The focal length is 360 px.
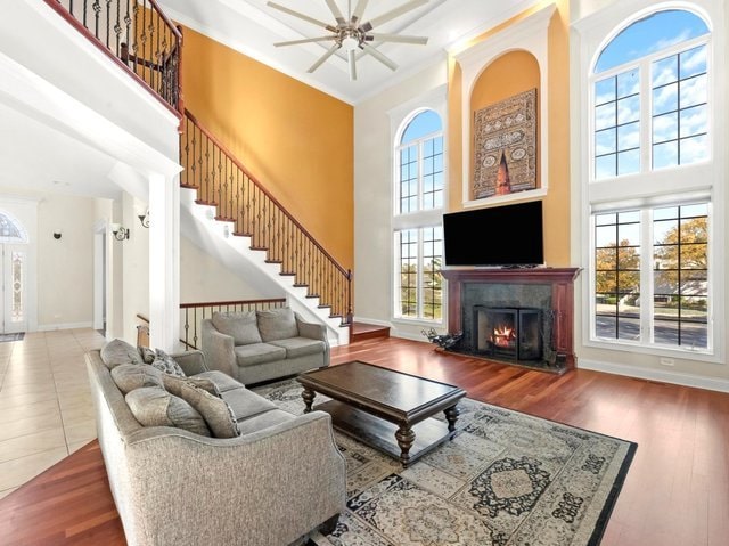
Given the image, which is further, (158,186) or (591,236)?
(591,236)

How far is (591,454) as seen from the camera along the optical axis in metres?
2.73

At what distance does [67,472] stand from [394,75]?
8045mm

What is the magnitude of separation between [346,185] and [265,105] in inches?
96.5

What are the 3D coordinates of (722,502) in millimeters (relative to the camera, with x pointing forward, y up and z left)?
(2186, -1395, -2182)

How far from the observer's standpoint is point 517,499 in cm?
220

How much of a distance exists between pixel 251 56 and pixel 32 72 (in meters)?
5.35

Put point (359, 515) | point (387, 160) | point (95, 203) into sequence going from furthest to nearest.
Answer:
1. point (95, 203)
2. point (387, 160)
3. point (359, 515)

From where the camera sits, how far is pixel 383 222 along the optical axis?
7996 millimetres

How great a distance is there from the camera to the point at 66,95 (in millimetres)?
2576

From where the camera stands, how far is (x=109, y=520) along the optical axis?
206 cm

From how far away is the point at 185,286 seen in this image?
20.0ft

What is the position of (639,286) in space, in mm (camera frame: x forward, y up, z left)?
(4781, -182, -3666)

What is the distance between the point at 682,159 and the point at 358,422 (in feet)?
16.5

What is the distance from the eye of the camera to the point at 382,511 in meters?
2.09

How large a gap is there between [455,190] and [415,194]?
113 centimetres

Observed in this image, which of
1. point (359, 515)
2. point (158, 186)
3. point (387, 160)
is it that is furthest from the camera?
point (387, 160)

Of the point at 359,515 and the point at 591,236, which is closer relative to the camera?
the point at 359,515

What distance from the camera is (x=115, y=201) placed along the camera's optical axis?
7.17 meters

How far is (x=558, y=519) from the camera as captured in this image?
6.69ft

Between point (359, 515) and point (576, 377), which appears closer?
point (359, 515)

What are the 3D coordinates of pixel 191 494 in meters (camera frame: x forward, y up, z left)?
(1.45, -0.89, 0.70)

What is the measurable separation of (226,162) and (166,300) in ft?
9.54
